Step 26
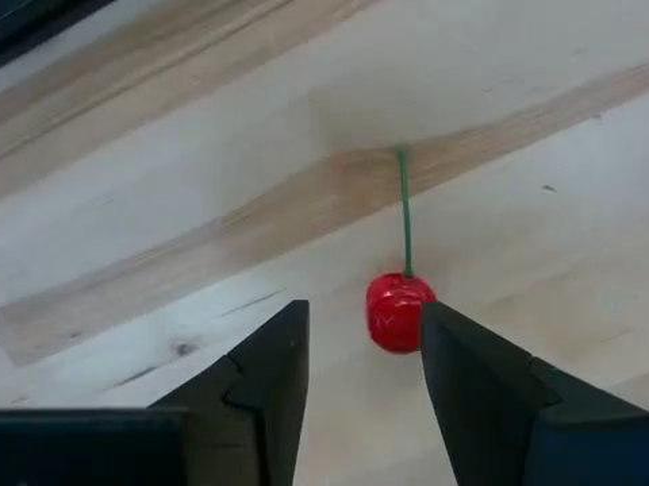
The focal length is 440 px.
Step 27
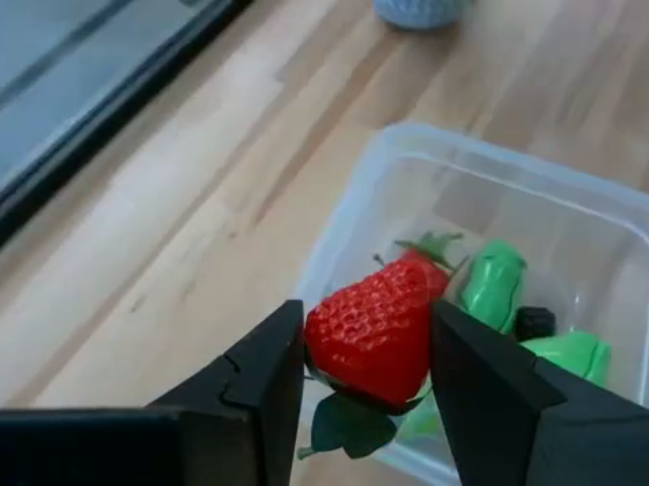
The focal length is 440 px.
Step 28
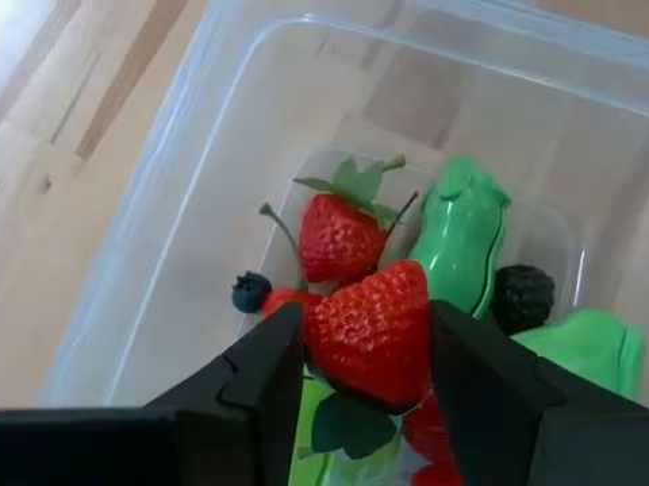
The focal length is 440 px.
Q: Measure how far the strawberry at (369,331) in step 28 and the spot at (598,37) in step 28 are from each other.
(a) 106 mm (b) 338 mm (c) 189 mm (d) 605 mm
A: c
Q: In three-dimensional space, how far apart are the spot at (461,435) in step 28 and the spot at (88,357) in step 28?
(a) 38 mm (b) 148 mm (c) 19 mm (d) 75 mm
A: b
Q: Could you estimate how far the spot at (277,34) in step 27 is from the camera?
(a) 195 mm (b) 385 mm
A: b
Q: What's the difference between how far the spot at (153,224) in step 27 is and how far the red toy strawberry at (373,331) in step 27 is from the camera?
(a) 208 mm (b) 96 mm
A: a
